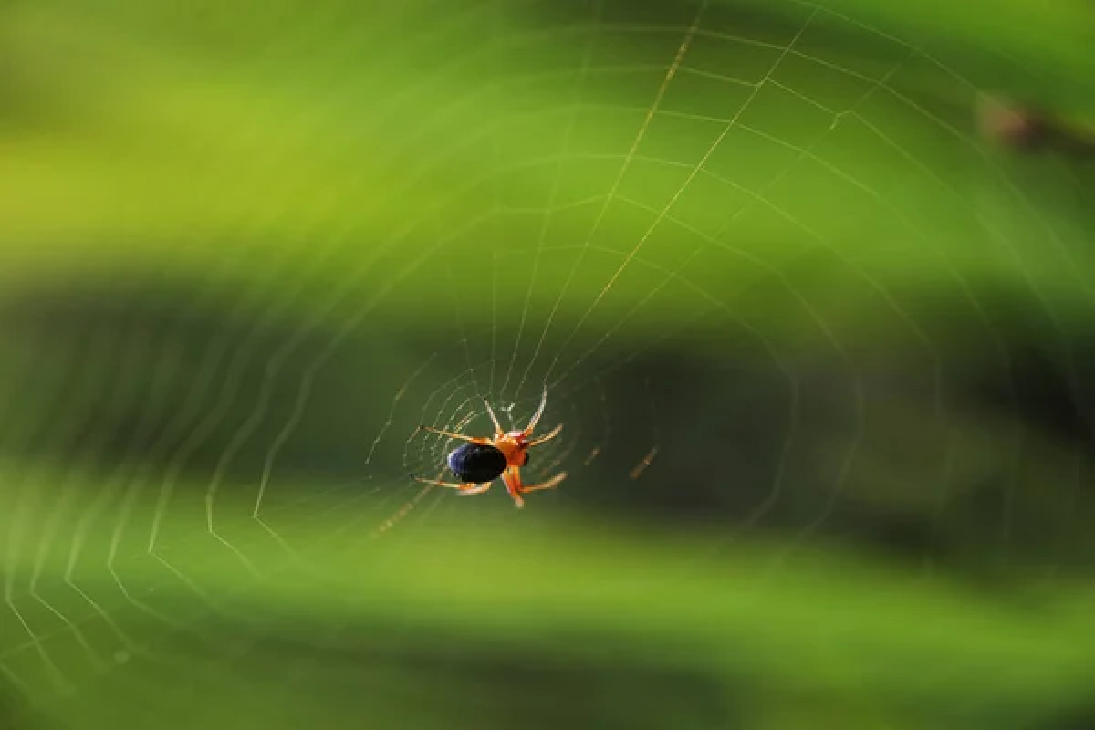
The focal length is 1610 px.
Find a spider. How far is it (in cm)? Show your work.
Location: (495, 458)
Opposite edges: (411, 477), (561, 429)
Span in the image = sqrt((561 - 411)**2 + (477 - 429)**2) = 157 px
Physical span ~ 1.2 cm
Distance = focal length * physical span / span in the image = 1610 * 1.2 / 157 = 12.3 cm
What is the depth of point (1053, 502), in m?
0.117
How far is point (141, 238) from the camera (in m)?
0.099
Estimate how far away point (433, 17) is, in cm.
10.0
